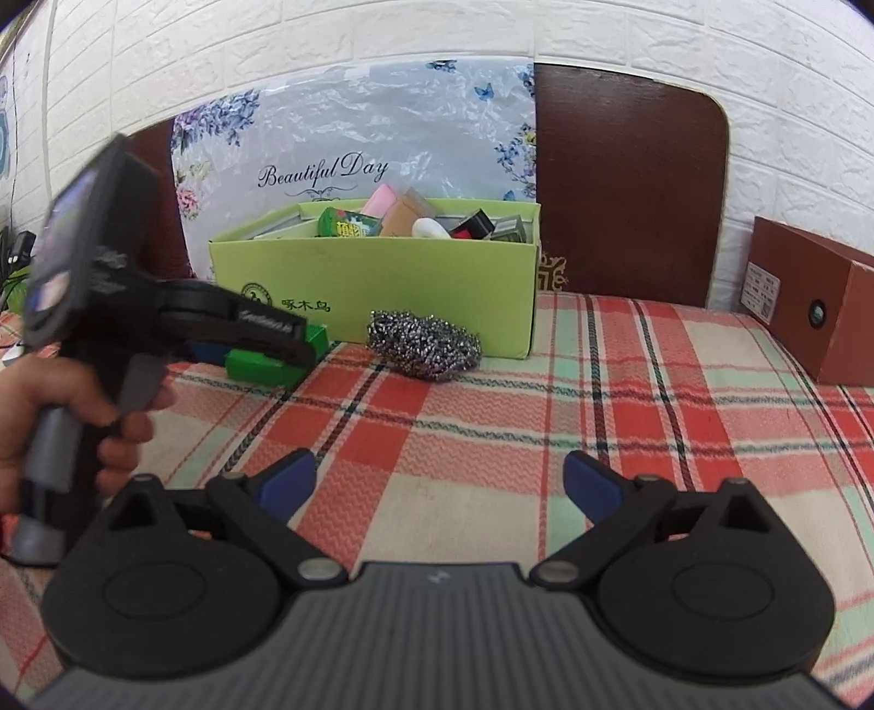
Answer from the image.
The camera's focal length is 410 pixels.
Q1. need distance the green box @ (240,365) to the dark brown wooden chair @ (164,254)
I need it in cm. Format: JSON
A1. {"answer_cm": 41.7}

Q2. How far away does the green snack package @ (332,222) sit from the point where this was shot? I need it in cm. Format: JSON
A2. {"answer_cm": 32.9}

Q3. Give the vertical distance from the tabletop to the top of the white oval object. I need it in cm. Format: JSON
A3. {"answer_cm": 9.5}

